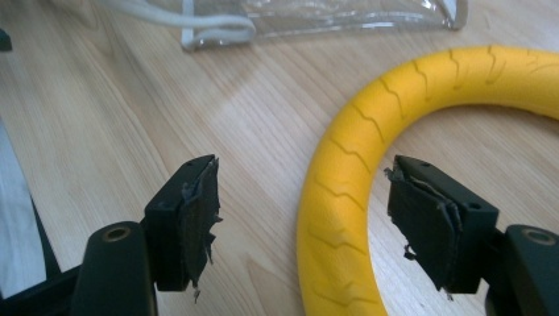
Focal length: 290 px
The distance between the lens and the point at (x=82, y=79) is 24 centimetres.
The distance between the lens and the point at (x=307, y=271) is 15 centimetres.
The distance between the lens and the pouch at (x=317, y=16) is 26 centimetres.
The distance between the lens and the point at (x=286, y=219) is 19 centimetres.
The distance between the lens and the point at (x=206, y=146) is 21 centimetres.
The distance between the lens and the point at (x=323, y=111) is 22 centimetres.
